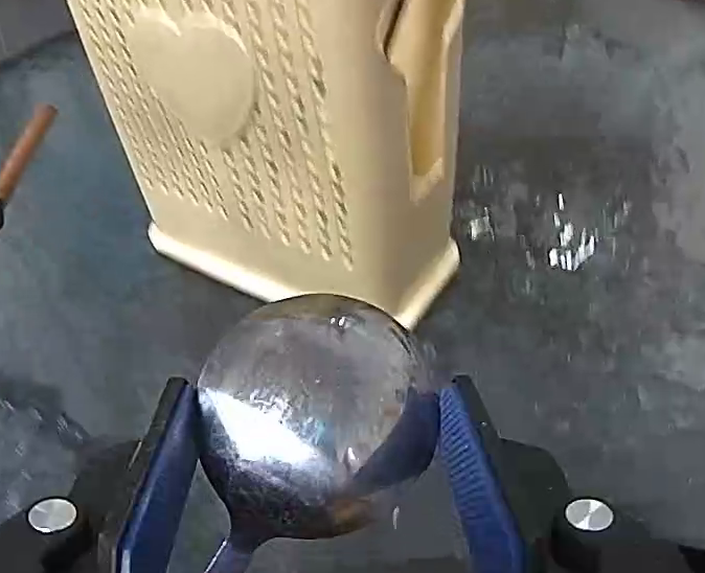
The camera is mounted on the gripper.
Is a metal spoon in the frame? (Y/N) Y
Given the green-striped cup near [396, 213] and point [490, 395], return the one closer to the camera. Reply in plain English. I don't see the green-striped cup anywhere in the frame.
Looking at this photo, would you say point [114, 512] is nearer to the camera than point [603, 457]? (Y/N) Y
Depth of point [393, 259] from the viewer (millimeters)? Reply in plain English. About 220 millimetres from the camera.
